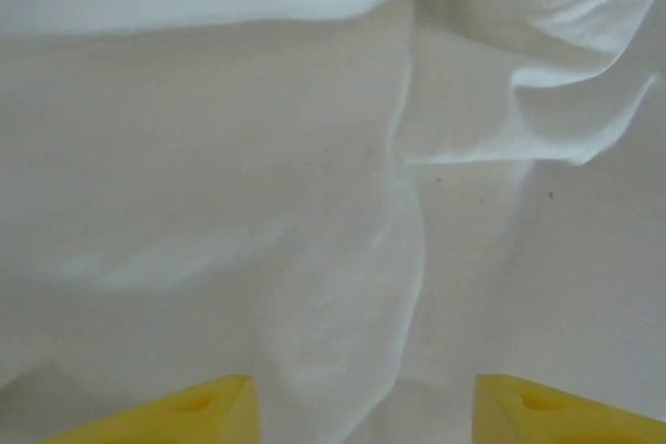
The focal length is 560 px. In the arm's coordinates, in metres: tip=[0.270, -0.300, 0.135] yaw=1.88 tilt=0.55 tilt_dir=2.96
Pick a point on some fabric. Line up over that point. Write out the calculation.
Fabric: pixel (197, 177)
Spot straight below the gripper: (277, 300)
Gap right in the image ≈ -0.027 m
Gap up in the image ≈ 0.043 m
Image right, in the arm's axes = (cos(yaw), sin(yaw)) = (cos(1.88), sin(1.88)) = (-0.304, 0.953)
Image up, in the arm's axes = (-sin(yaw), cos(yaw)) = (-0.953, -0.304)
Move = gap right * image right + gap up * image up = -0.027 * (-0.304, 0.953) + 0.043 * (-0.953, -0.304) = (-0.033, -0.039) m
Target = tip + move = (0.270, -0.300) + (-0.033, -0.039) = (0.237, -0.339) m
Distance to move = sqrt((-0.033)^2 + (-0.039)^2) = 0.051 m
Already lined up (within 0.02 m)? 0.051 >= 0.02, so no
